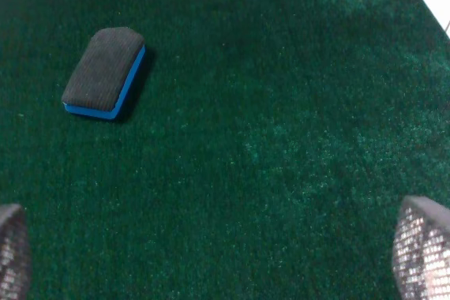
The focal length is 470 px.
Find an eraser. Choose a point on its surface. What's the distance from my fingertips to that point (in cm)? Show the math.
Where the fingertips would meet: pixel (214, 235), depth: about 12.0 cm
Eraser: pixel (103, 73), depth: about 48.4 cm
Ahead = object depth - fingertip depth = 48.4 - 12.0 = 36.4 cm
Right of the fingertips: about -9.8 cm
Down from the fingertips: about -7.1 cm
Total distance = sqrt(ahead^2 + right^2 + down^2) = sqrt(36.4^2 + (-9.8)^2 + (-7.1)^2) = 38.4 cm
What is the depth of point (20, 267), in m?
0.121
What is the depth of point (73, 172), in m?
0.442
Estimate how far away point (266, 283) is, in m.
0.370
